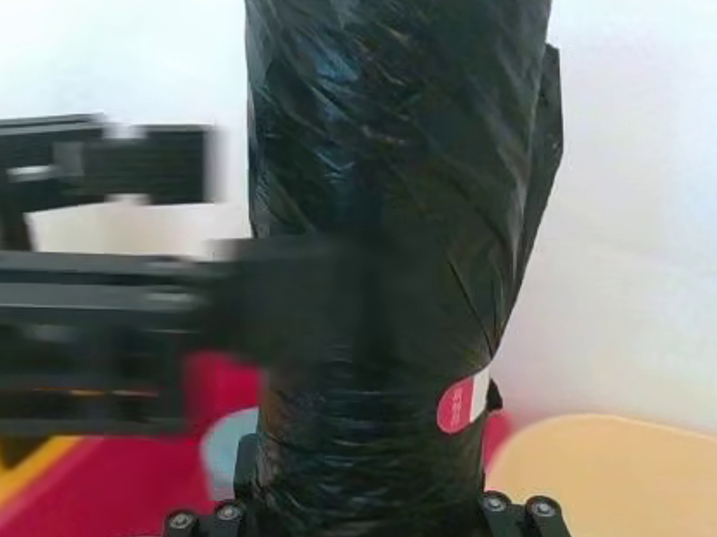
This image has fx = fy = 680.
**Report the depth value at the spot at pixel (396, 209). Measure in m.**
0.100 metres

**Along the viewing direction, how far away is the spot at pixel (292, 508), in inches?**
5.2 inches

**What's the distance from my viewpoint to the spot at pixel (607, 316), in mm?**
310 millimetres

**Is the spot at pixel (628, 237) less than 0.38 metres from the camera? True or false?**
True

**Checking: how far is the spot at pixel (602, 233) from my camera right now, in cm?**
29.5 centimetres

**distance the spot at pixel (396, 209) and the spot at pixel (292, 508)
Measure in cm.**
6.7 centimetres

